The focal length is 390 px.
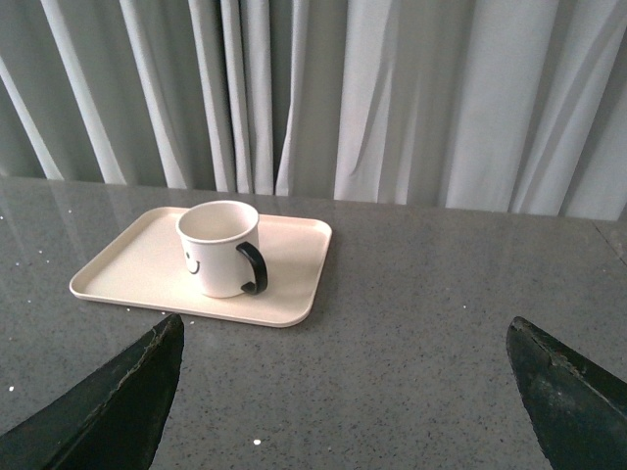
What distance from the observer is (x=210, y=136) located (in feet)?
2.195

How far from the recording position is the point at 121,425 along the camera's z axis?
0.072m

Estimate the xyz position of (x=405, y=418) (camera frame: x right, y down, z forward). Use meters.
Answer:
(0.079, 0.155, 0.337)

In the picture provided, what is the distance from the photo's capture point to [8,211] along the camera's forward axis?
0.661 meters

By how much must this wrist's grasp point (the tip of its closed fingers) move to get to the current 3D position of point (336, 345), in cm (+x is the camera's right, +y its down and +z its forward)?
(1.6, 8.8, 30.7)

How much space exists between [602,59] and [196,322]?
23.09 inches

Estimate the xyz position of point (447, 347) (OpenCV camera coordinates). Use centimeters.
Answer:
(13.9, 11.2, 40.4)

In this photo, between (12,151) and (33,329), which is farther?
(12,151)

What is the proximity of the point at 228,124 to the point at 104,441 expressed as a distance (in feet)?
2.126

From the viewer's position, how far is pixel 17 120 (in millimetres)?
751

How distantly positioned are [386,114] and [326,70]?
11.6 cm

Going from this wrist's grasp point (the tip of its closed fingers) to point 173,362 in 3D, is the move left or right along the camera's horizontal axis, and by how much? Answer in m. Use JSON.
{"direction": "left", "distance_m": 0.041}

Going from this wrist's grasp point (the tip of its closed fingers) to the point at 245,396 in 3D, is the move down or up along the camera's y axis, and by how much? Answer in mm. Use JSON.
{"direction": "down", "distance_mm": 121}

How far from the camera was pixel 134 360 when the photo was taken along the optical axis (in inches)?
3.07

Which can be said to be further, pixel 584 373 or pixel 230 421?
pixel 230 421

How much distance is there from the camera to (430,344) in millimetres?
408

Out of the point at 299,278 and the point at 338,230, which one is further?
the point at 338,230

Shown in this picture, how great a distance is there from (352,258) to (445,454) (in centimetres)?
27.8

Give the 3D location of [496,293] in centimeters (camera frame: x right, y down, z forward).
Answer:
(22.4, 6.6, 47.6)

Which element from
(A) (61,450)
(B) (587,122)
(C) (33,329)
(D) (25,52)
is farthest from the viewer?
(D) (25,52)

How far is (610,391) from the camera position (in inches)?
2.83

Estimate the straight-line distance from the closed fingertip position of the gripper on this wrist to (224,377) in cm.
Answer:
30.9

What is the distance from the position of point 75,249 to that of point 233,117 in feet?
1.025

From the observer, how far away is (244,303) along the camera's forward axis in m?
0.459

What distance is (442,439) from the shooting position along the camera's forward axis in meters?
0.320

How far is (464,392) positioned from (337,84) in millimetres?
466

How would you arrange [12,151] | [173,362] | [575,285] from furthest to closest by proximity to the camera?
[12,151] > [575,285] > [173,362]
